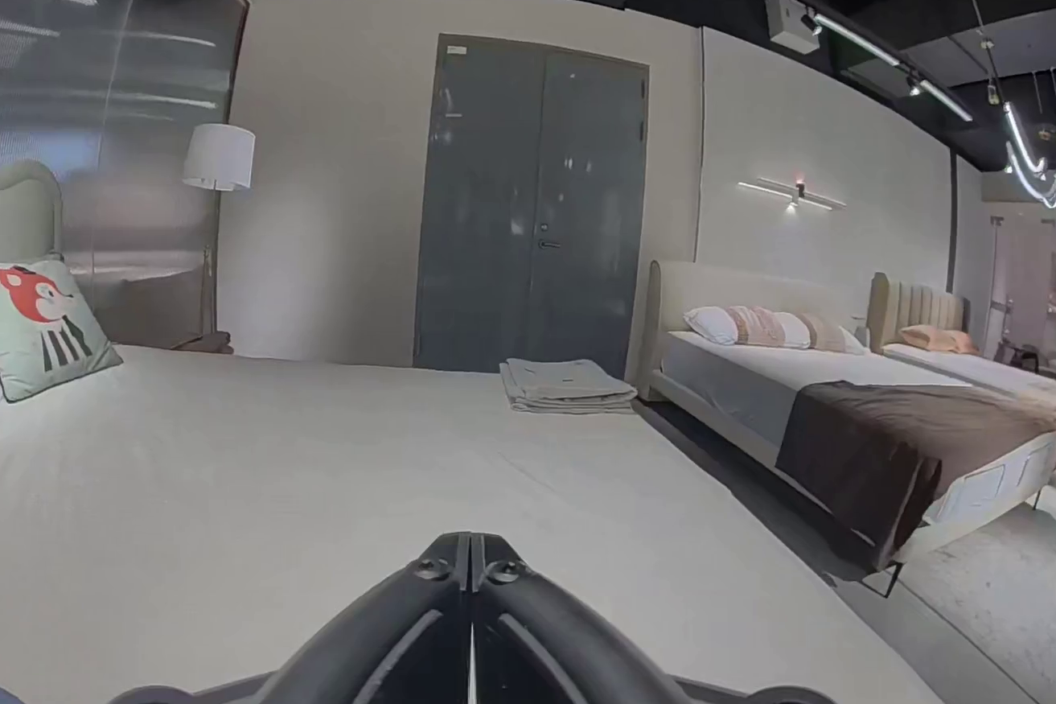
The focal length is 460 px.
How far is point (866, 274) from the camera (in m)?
3.08
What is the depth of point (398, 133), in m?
2.66
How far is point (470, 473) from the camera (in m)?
0.70
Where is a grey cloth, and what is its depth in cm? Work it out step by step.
Position in the image: (565, 388)
Endpoints: (504, 386), (632, 387)
Span in pixels = sqrt((632 - 504)**2 + (387 - 386)**2) = 128 px
True span ~ 31.5 cm
Depth = focal length * true span / span in pixels = 460 * 31.5 / 128 = 113.2 cm
